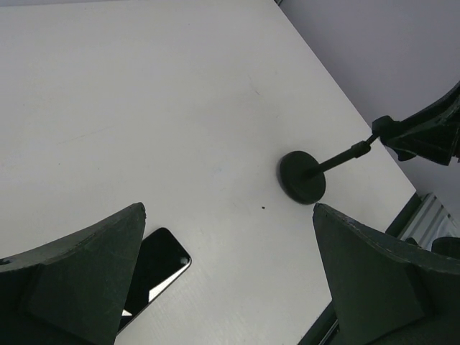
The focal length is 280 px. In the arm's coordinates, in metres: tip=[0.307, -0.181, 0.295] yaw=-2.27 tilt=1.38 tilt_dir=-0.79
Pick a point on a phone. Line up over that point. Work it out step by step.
Phone: at (163, 259)
Going straight down, the gripper lands at: (136, 276)
Offset right in the picture ≈ 0.031 m
Offset up in the picture ≈ 0.024 m
Picture right, in the arm's axes = (cos(yaw), sin(yaw)) = (cos(-2.27), sin(-2.27)) = (-0.644, -0.765)
Picture up, in the arm's axes = (-sin(yaw), cos(yaw)) = (0.765, -0.644)
Move = offset right × picture right + offset up × picture up = 0.031 × (-0.644, -0.765) + 0.024 × (0.765, -0.644) = (-0.002, -0.039) m
Goal = tip + move = (0.307, -0.181) + (-0.002, -0.039) = (0.305, -0.220) m
Distance to move = √((-0.002)² + (-0.039)²) = 0.039 m
Lined up before the move (within 0.02 m)? 0.039 ≥ 0.02, so no
